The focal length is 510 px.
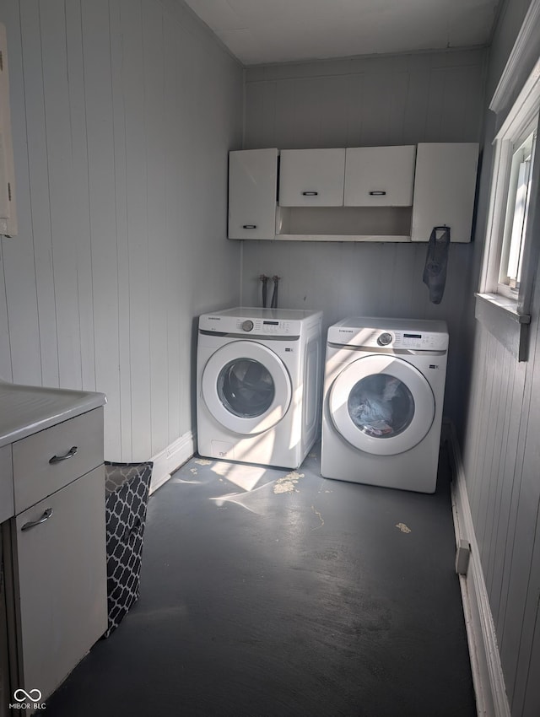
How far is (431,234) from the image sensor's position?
3104 millimetres

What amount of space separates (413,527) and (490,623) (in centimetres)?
91

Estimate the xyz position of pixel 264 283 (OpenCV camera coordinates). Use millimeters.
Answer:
(-41, -552, 3750)

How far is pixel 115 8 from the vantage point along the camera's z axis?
2125 millimetres

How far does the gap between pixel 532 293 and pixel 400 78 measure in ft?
8.68

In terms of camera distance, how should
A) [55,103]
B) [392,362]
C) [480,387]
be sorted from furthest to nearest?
1. [392,362]
2. [480,387]
3. [55,103]

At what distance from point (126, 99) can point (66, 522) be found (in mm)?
1818

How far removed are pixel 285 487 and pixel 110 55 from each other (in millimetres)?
2230

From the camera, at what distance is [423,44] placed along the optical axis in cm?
315

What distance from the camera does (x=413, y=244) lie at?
3449mm

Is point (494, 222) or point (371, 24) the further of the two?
point (371, 24)

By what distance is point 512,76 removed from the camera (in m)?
1.87

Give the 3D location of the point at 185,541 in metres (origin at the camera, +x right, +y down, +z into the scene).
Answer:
(-0.37, 0.81, 2.24)

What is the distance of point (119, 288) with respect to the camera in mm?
2287

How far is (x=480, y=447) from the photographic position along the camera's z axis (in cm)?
209

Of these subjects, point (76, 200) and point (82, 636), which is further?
point (76, 200)

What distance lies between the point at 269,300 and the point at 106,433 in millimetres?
1858

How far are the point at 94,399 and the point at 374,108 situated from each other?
2.91 meters

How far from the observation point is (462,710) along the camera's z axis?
4.67 feet

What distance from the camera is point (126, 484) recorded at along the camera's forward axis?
1.72m

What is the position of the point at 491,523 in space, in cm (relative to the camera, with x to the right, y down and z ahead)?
(73, 54, 166)

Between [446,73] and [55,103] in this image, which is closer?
[55,103]

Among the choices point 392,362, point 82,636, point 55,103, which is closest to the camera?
point 82,636
